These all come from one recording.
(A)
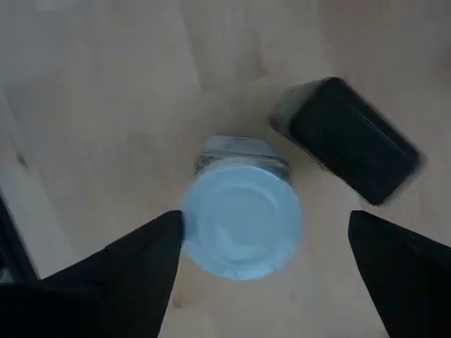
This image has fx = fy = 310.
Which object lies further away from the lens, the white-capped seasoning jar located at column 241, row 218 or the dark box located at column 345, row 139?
dark box

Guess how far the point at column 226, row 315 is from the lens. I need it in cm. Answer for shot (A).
24.0

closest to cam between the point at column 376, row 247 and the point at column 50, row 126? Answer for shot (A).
point at column 376, row 247

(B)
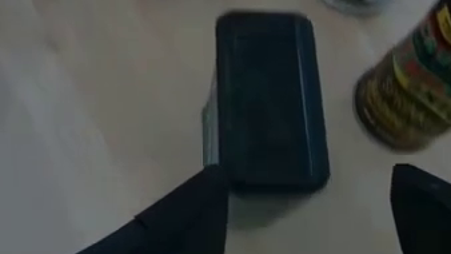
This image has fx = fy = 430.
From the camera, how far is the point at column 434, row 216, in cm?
8.0

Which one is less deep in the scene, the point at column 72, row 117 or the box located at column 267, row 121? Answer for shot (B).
box located at column 267, row 121

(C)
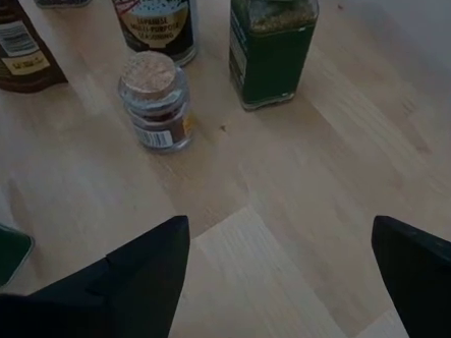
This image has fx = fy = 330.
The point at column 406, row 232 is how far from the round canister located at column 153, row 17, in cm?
20.5

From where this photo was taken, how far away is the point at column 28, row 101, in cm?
25.7

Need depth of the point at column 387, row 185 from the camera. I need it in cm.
22.6

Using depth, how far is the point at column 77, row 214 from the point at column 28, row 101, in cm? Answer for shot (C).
10.2

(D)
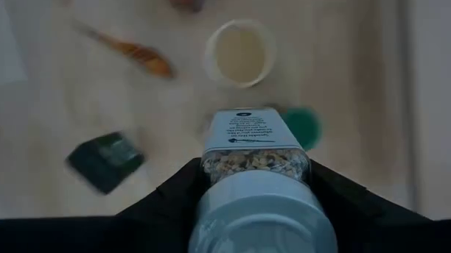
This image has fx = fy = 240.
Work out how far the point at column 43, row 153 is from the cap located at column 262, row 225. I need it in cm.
38.1

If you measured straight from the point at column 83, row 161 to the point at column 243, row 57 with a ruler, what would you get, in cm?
19.5

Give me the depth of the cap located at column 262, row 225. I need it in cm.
6.1

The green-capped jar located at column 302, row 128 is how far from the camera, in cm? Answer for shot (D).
21.7

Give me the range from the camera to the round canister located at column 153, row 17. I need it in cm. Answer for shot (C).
22.3

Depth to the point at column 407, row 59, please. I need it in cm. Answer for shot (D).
31.6

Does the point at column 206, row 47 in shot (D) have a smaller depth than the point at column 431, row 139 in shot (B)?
No

